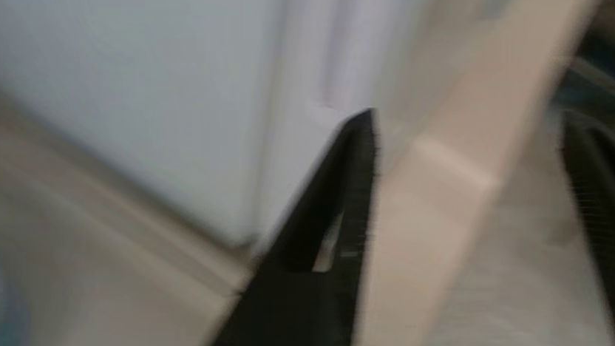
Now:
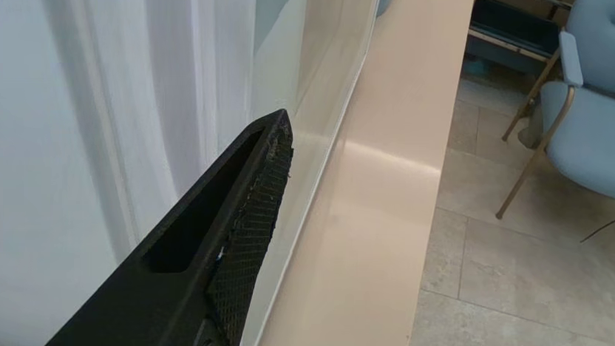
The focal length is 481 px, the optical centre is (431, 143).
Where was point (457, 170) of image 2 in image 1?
[524, 188]
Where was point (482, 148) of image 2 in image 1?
[554, 174]
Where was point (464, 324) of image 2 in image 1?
[493, 336]
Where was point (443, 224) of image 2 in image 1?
[498, 236]
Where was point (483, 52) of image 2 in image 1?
[581, 83]
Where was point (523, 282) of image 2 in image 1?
[562, 313]
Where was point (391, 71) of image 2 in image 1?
[483, 69]
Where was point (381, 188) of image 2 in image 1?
[448, 164]
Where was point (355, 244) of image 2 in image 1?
[415, 202]
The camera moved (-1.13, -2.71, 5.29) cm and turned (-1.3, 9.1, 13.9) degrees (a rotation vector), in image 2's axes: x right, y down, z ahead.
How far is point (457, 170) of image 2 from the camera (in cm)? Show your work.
Match in image 1: (524, 188)
Lens distortion: small
Corrected for the turn = (524, 188) rotated by (1.3, -9.1, -13.9) degrees = (454, 162)
Shift in y = 162 - 170 = -8 px, too small to triangulate
Depth ~ 188.9 cm
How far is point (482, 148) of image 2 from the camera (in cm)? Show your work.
Match in image 1: (554, 174)
Lens distortion: small
Corrected for the turn = (554, 174) rotated by (1.3, -9.1, -13.9) degrees = (478, 142)
Shift in y = 142 - 148 = -6 px, too small to triangulate
Depth ~ 201.4 cm
